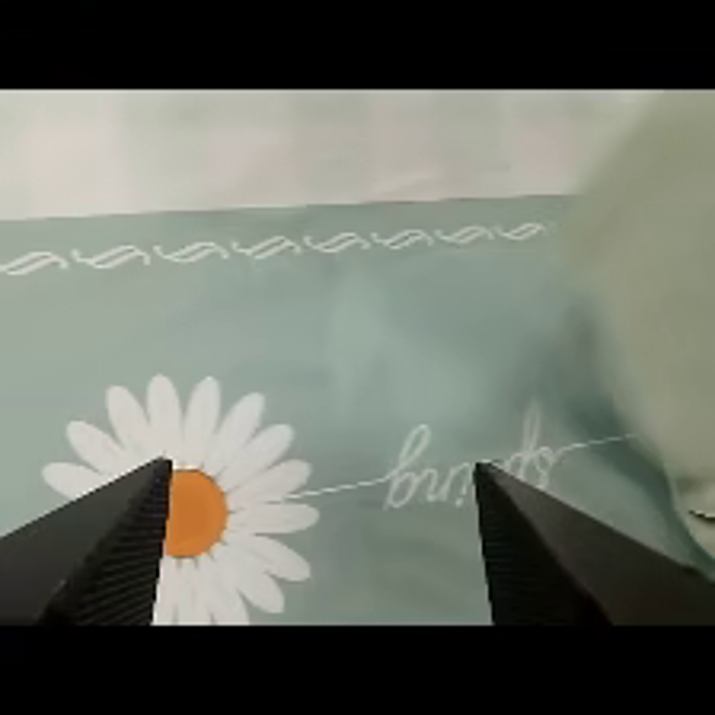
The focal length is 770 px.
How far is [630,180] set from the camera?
1.404ft

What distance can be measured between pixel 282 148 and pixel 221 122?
0.030 m

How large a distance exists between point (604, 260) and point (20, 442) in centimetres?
30.7

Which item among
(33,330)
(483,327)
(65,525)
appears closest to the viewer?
(65,525)

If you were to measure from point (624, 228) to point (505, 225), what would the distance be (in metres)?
0.075

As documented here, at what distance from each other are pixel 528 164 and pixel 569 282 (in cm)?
6.6

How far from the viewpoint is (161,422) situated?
0.331m

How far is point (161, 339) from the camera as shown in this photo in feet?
1.098

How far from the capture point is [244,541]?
337 millimetres

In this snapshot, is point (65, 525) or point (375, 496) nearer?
point (65, 525)

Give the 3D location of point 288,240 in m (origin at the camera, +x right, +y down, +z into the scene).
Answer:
(-0.021, -0.060, 0.358)

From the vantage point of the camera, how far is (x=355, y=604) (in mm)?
351

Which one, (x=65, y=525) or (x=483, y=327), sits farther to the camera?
(x=483, y=327)

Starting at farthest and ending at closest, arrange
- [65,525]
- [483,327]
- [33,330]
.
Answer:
[483,327]
[33,330]
[65,525]

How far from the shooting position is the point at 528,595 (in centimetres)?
9.6

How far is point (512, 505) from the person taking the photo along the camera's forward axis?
103 millimetres

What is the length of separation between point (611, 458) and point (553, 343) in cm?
6.8

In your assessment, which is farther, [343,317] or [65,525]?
[343,317]

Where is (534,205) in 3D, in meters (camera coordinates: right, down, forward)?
(0.107, -0.087, 0.406)

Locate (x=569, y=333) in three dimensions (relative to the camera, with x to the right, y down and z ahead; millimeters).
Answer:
(125, -19, 404)

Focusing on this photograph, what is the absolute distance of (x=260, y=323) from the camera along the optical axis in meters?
0.350

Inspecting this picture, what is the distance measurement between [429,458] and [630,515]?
4.74 inches

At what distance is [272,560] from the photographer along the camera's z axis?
341 mm
